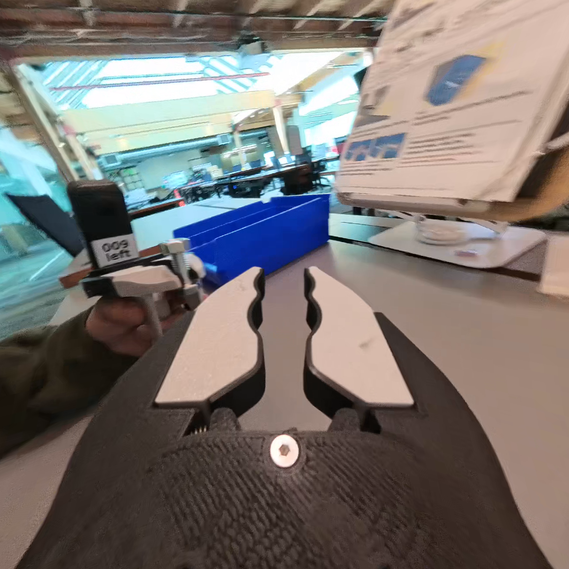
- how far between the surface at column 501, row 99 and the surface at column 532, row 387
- 0.282 m
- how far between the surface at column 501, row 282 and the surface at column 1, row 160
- 7.548 m
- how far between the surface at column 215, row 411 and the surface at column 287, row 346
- 0.215 m
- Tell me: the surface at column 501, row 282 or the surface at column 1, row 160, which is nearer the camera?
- The surface at column 501, row 282
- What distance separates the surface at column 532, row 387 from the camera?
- 0.176 m
